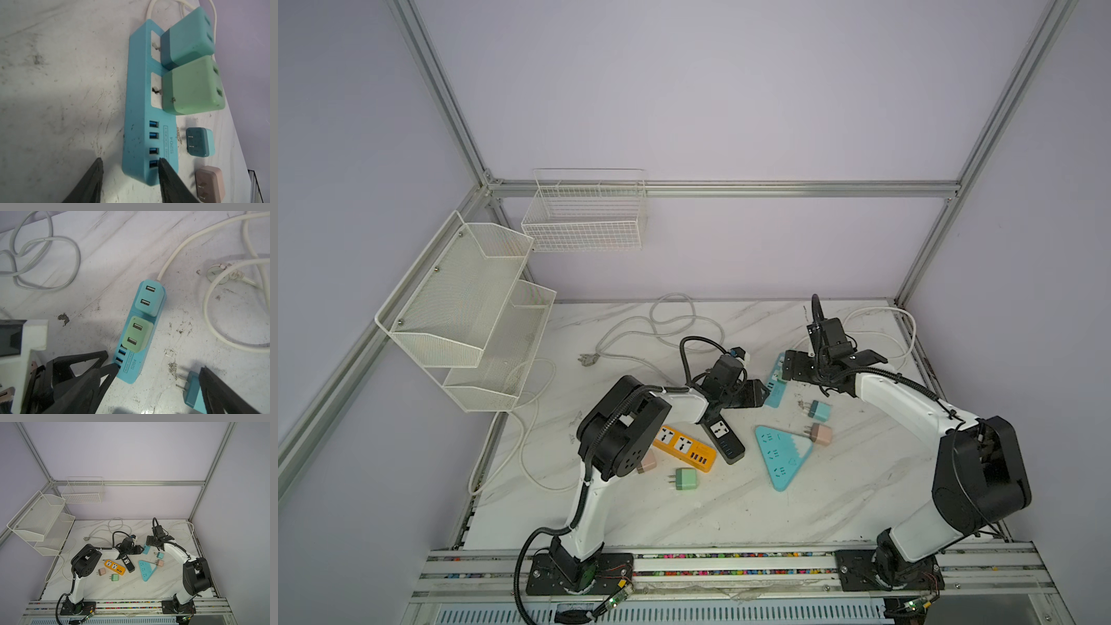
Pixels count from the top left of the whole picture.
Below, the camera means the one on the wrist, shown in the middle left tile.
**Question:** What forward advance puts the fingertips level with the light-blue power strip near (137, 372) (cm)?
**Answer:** 5.8 centimetres.

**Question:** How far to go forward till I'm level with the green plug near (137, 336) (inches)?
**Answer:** 2.1 inches.

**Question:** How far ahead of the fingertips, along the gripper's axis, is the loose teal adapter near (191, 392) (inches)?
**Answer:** 1.4 inches.

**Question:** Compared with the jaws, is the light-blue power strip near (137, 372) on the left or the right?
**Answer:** Left.

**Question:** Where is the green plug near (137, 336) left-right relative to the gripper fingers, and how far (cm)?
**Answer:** 1.2 centimetres left.

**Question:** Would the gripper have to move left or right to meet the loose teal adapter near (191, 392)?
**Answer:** Right.

